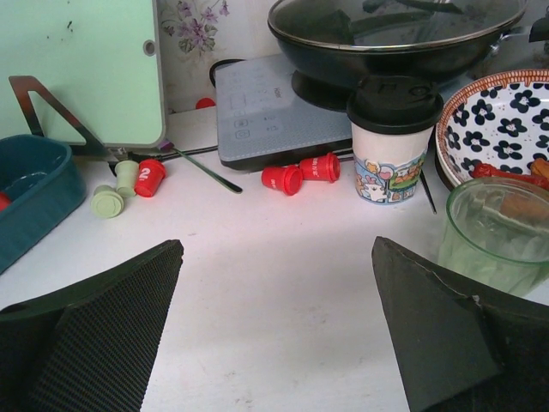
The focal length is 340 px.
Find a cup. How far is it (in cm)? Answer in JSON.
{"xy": [393, 111], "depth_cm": 29.2}
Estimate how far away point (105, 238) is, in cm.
39.7
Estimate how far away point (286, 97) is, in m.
0.477
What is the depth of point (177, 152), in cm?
49.5
